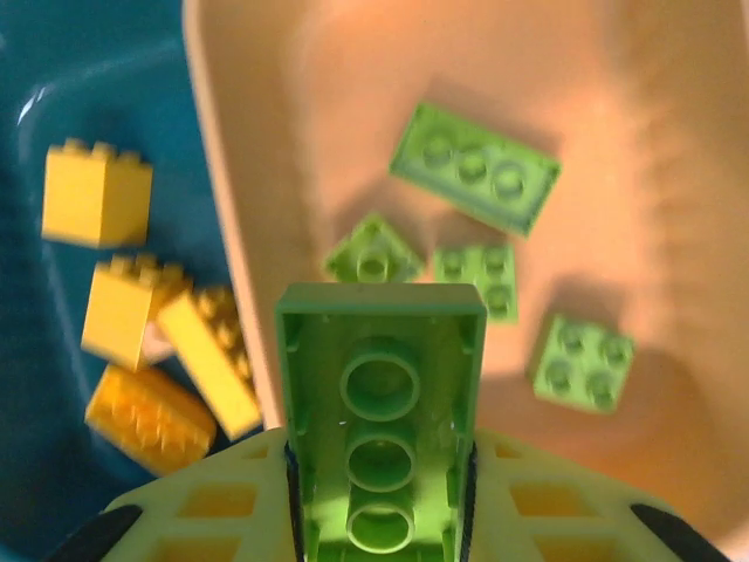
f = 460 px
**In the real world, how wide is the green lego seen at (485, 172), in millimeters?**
Approx. 32 mm

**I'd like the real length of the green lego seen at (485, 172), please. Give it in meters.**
Approx. 0.064 m

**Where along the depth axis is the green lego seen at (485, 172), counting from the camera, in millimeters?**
Approx. 185 mm

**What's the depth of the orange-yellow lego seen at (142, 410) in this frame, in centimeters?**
Approx. 22.3 cm

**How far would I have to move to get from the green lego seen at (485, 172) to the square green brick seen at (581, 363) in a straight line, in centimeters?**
Approx. 8.4 cm

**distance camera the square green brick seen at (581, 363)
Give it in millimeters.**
Approx. 177 mm

